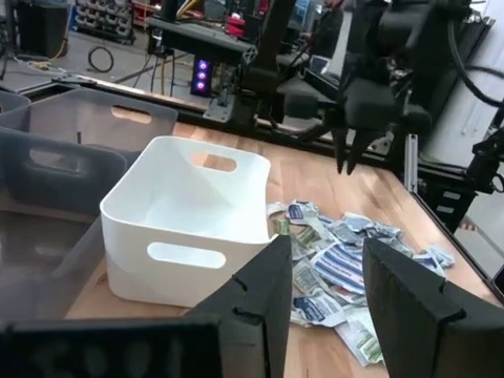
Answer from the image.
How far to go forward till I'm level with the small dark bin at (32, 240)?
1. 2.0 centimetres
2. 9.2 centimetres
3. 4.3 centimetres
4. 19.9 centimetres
4

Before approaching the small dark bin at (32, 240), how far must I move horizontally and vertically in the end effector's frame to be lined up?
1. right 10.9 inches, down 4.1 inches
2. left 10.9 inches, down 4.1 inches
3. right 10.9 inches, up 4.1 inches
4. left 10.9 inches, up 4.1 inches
2

